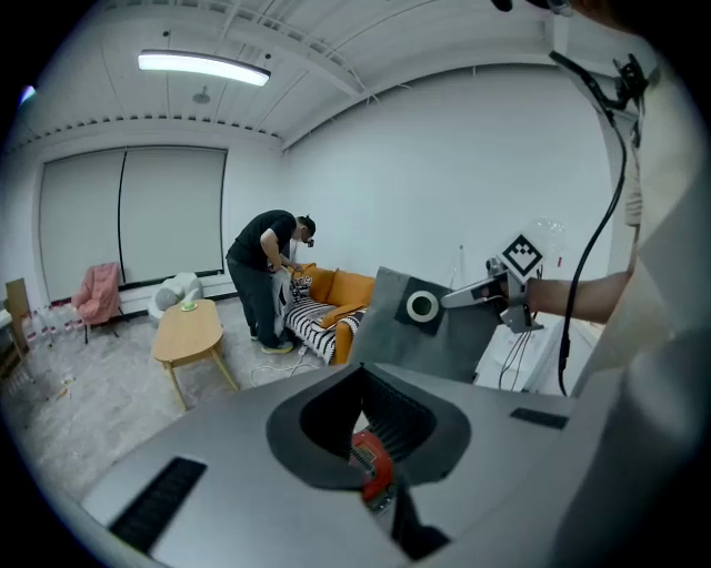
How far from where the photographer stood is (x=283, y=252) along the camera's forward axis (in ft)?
8.11

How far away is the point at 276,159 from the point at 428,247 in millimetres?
3148

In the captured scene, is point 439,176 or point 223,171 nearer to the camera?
point 439,176

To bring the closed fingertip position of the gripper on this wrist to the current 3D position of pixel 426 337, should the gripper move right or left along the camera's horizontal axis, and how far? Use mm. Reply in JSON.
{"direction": "right", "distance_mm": 121}

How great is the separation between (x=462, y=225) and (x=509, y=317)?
114.5 centimetres

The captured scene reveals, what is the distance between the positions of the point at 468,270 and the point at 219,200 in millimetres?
3603

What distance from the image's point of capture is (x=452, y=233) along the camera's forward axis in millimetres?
1169

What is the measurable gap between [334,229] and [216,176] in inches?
93.46

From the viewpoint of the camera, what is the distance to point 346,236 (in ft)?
6.19

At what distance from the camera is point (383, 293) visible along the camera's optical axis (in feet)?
1.17

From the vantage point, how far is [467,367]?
0.861 ft

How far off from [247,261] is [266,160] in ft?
8.29

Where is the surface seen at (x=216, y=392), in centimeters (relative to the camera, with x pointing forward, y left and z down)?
(88.9, 105.0, 80.3)

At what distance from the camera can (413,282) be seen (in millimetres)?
333

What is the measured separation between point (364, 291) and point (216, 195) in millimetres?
2970

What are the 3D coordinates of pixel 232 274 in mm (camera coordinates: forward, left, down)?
(1178, 1019, -73)

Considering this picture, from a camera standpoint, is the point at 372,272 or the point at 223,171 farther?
the point at 223,171

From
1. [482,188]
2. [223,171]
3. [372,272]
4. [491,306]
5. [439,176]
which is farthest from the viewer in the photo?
[223,171]

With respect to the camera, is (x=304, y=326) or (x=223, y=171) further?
(x=223, y=171)

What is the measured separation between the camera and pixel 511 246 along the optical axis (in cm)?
21.0

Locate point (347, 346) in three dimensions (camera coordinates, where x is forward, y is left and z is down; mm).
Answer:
(1055, 75, 412)

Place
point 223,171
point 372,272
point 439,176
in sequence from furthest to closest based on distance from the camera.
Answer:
point 223,171, point 372,272, point 439,176

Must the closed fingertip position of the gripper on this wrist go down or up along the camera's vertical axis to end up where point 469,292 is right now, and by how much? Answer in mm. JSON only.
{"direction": "up", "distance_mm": 38}

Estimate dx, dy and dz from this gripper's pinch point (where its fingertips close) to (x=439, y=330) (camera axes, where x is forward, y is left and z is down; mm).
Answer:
(184, -143, 34)

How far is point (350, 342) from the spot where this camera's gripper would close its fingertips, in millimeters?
1000

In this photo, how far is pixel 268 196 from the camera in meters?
2.62

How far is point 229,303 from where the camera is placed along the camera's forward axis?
2358 mm
